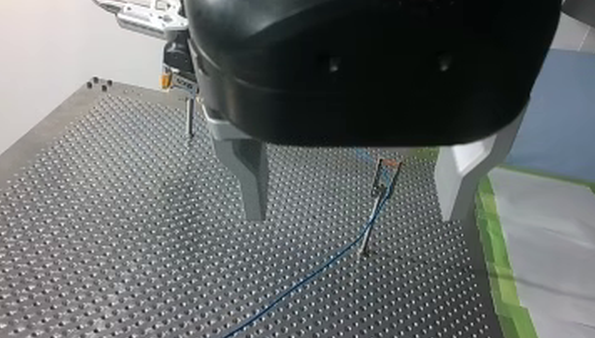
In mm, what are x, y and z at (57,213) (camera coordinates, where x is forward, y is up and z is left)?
(737, -64, 341)

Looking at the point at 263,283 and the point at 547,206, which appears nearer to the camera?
the point at 263,283

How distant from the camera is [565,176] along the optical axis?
1.111 m

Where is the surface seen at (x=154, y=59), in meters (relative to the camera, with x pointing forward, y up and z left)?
(1.573, 0.330, 0.431)

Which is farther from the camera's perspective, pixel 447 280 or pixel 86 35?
pixel 86 35

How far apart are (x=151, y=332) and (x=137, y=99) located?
601 millimetres

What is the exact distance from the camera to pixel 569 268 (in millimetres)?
830

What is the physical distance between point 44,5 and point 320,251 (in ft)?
4.050

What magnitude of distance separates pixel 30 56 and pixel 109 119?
825 millimetres

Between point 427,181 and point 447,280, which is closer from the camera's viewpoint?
point 447,280

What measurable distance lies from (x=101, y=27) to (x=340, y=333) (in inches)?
49.83

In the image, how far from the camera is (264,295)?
66.6cm

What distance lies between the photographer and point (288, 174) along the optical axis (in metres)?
0.921

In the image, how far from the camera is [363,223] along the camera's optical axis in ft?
2.734

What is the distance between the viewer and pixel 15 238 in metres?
0.681

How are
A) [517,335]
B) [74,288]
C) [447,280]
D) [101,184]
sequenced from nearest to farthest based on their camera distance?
[74,288], [517,335], [447,280], [101,184]

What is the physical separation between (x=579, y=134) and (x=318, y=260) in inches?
33.33

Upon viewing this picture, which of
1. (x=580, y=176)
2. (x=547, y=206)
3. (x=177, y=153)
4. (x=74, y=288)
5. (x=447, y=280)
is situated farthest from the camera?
(x=580, y=176)

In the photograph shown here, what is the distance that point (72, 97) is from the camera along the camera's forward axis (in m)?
1.025

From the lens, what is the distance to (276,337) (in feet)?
2.003

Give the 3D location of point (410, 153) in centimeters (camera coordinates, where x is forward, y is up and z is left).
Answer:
(106.4, 3.3, -23.8)

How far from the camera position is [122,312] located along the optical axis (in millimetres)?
608

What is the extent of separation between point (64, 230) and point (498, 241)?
2.226ft
